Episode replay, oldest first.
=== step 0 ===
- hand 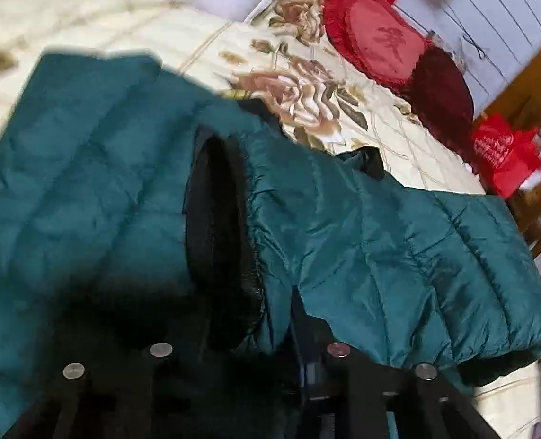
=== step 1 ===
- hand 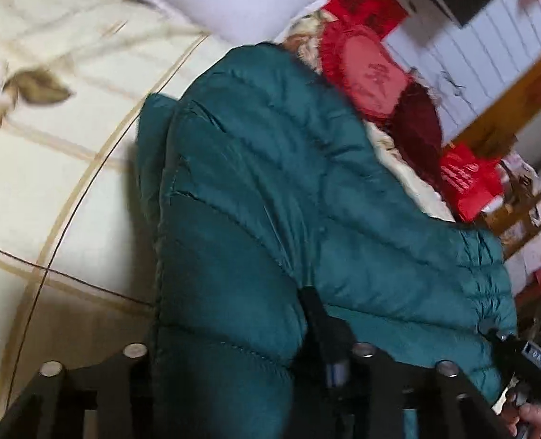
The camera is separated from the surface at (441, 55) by 89.7 centimetres.
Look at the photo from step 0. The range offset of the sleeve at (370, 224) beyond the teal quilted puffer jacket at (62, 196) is 5.6 centimetres.
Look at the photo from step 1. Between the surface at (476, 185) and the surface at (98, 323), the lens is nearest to the surface at (98, 323).
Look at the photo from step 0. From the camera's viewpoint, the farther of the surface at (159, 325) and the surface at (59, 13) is the surface at (59, 13).
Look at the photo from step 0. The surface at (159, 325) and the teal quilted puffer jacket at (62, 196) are 7.8 centimetres apart.
